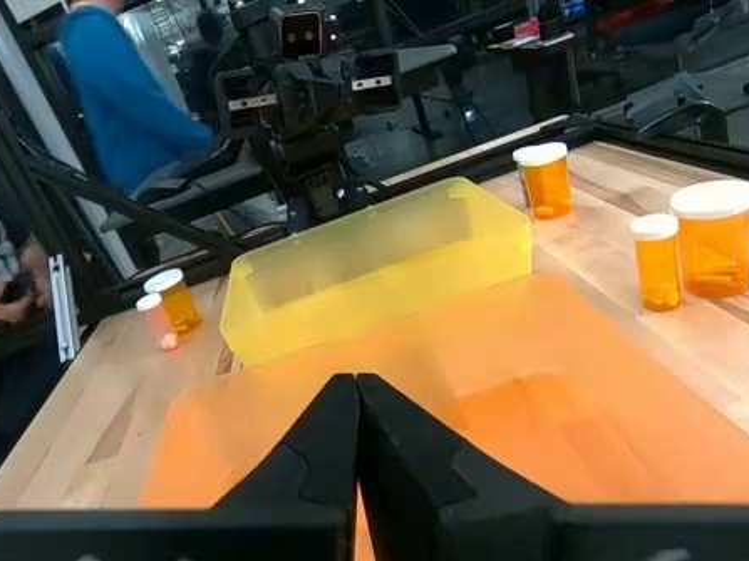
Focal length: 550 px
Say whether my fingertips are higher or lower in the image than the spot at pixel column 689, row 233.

lower

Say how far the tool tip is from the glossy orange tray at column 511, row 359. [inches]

11.9in

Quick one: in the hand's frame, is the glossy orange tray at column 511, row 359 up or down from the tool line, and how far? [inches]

down by 4.6in

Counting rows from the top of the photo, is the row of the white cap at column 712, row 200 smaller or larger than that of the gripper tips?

smaller

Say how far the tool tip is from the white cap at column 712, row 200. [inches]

13.9in

